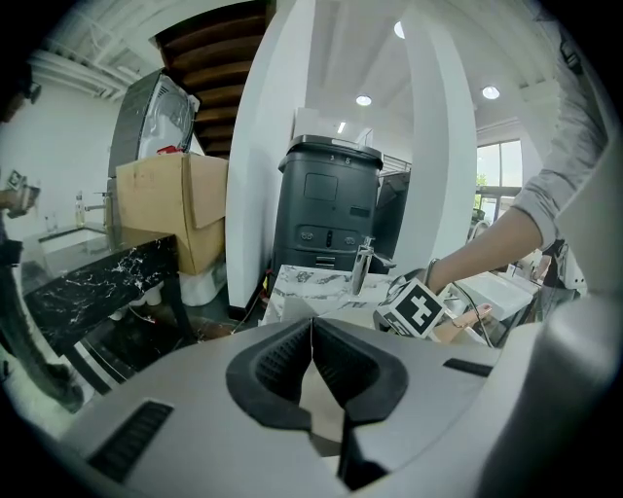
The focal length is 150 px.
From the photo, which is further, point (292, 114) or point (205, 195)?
point (292, 114)

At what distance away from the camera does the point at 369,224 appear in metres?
0.80

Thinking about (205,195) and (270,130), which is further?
(270,130)

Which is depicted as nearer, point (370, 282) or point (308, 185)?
point (370, 282)

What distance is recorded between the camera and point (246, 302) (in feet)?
2.62

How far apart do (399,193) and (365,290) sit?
78.7cm

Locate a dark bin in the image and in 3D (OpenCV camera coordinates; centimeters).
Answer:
(326, 219), at (7.7, -14.2, 75.4)

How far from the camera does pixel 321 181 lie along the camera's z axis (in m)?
0.70

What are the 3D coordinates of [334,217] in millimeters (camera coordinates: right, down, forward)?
(118, -153, 755)

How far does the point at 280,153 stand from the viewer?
117.5 centimetres

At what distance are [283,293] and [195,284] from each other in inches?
33.55

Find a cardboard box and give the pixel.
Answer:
(171, 210)

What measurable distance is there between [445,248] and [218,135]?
281.9cm

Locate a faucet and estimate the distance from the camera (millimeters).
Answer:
(362, 265), 396 millimeters

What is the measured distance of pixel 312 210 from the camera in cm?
73.9

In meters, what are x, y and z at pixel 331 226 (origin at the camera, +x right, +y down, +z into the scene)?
(0.104, -0.108, 0.765)

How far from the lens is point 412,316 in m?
0.17

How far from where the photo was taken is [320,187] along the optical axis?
2.324ft

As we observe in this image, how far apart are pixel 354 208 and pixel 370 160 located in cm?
27.9

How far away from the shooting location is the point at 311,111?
1506 millimetres
